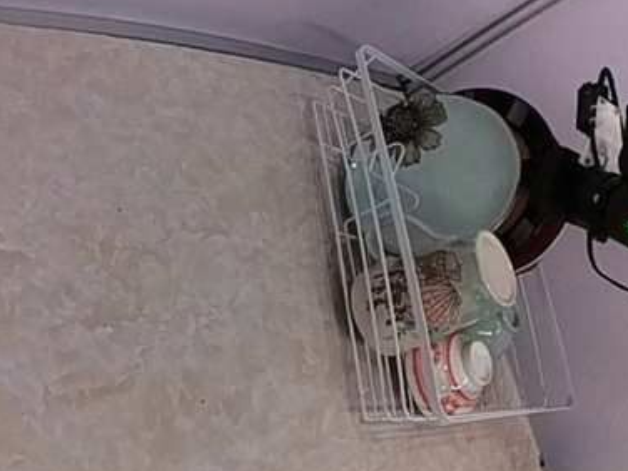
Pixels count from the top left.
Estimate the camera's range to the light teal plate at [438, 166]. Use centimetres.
64.6 cm
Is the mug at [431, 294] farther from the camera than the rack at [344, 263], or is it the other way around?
the rack
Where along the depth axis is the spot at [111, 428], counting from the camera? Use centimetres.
38.0 cm
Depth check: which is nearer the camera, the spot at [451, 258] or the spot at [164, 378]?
the spot at [164, 378]
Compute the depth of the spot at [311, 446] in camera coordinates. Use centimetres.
50.0 cm
